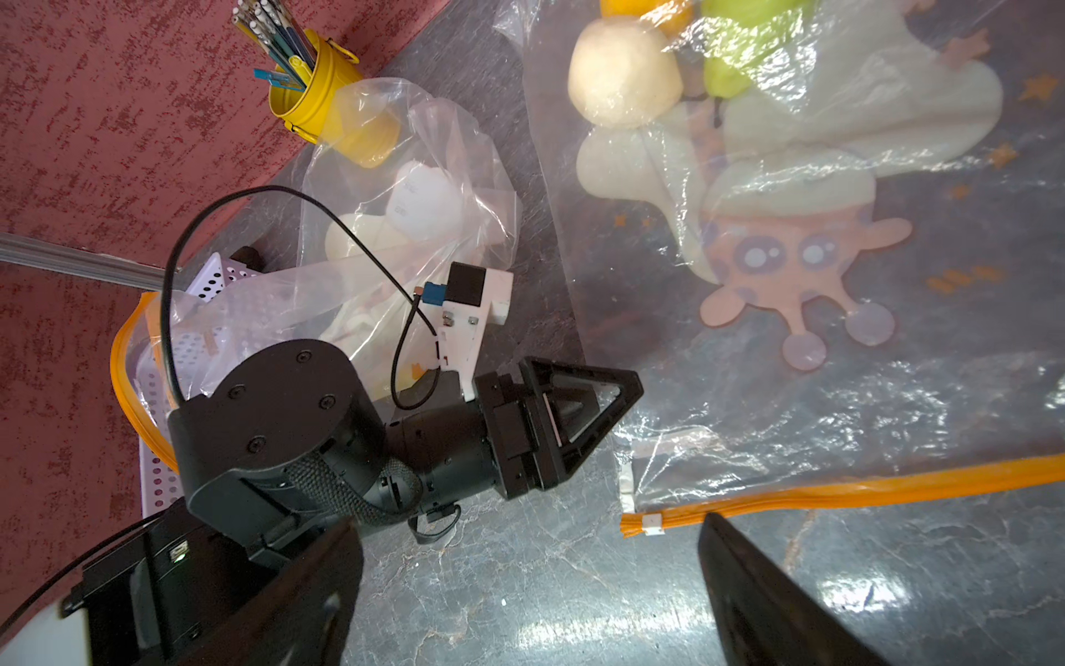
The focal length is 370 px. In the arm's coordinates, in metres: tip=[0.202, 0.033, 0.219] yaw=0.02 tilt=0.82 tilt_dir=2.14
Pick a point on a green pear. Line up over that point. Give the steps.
Green pear: pixel (733, 75)
Going straight down, the gripper lands at: (666, 458)
Gap right in the image ≈ 0.068 m
Gap up in the image ≈ 0.272 m
Image right, in the arm's axes = (cos(yaw), sin(yaw)) = (cos(0.02), sin(0.02)) = (1.000, 0.020)
Image up, in the arm's axes = (-sin(yaw), cos(yaw)) = (-0.020, 1.000)
Move = gap right × image right + gap up × image up = 0.068 × (1.000, 0.020) + 0.272 × (-0.020, 1.000) = (0.063, 0.273) m
New position = tip + move = (0.202, 0.033) + (0.063, 0.273) = (0.265, 0.306) m
Distance to move = √(0.063² + 0.273²) = 0.280 m
Lined up already (within 0.02 m)? 0.280 ≥ 0.02, so no
